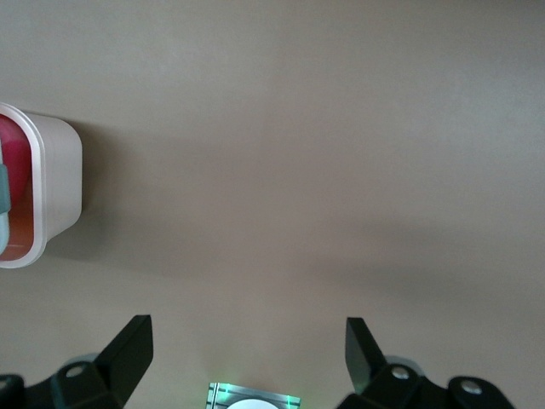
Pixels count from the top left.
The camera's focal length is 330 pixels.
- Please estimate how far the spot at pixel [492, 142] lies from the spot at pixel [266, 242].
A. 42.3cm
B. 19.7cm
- A.
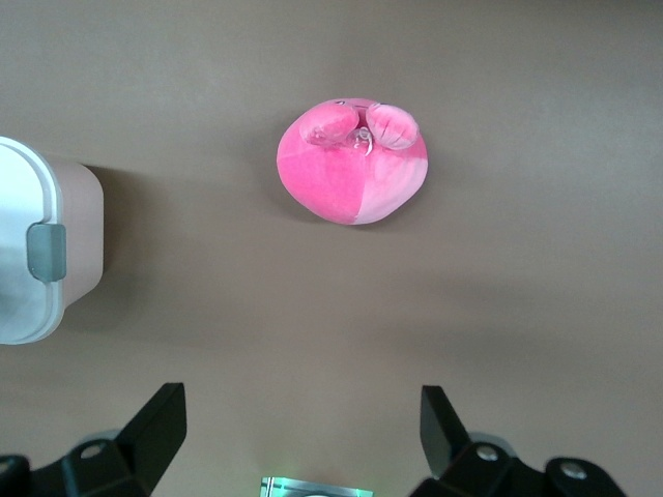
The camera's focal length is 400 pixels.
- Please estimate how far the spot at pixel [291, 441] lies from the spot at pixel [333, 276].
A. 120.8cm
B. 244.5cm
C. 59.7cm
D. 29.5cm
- D.
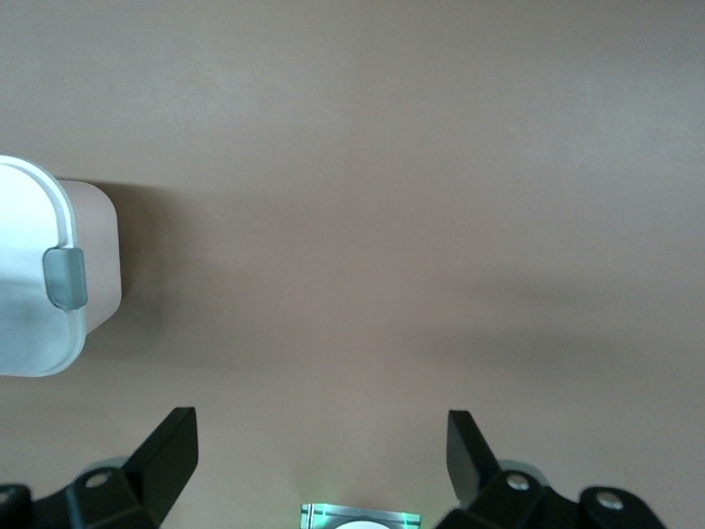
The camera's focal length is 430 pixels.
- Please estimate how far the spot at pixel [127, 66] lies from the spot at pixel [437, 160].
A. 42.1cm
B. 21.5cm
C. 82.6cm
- A.
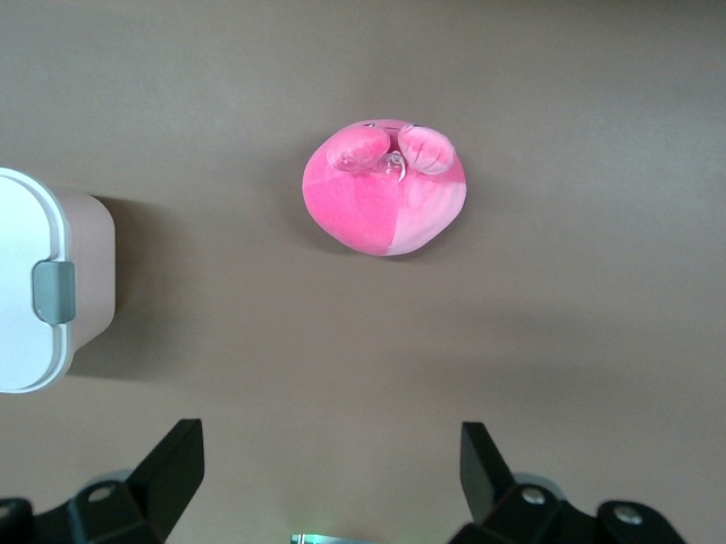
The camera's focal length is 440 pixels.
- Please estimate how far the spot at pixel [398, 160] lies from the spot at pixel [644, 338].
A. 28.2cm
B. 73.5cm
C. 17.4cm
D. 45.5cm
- D.
